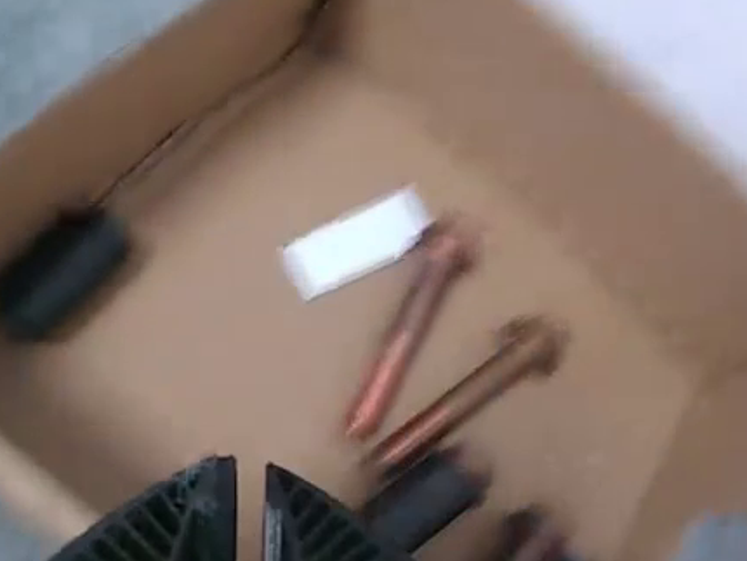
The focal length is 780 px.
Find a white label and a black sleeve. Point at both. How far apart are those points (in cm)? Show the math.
White label: pixel (356, 242), depth ≈ 24.2 cm
Black sleeve: pixel (58, 270), depth ≈ 19.3 cm
Difference in the image plane ≈ 7.8 cm
Depth difference = 24.2 - 19.3 = 4.9 cm
Straight-line distance = √(difference in the image plane² + depth difference²) = √(7.8² + 4.9²) = 9.2 cm
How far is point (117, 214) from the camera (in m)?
0.219
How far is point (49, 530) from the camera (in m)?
0.132
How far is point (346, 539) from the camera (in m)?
0.109
